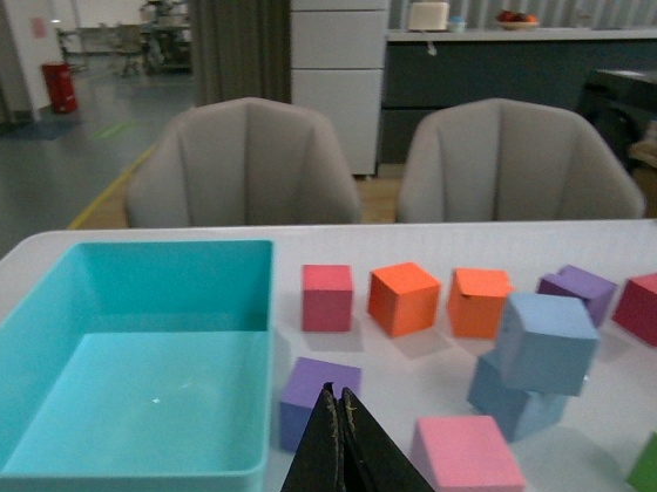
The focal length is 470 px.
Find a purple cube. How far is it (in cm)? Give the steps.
Position in the image: (571, 281)
Opposite edges: (546, 275), (608, 306)
Apparent span = √((608 − 546)² + (306 − 275)²) = 69 px
Physical span ≈ 7.5 cm
Depth = focal length × physical span ÷ apparent span = 470 × 7.5 ÷ 69 = 51.1 cm
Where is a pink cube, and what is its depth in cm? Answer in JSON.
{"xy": [462, 456], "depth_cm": 33.1}
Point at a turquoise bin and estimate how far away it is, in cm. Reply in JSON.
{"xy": [102, 426], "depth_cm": 44.1}
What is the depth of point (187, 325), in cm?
57.4
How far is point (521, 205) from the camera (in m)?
1.02
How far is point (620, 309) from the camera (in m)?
0.56
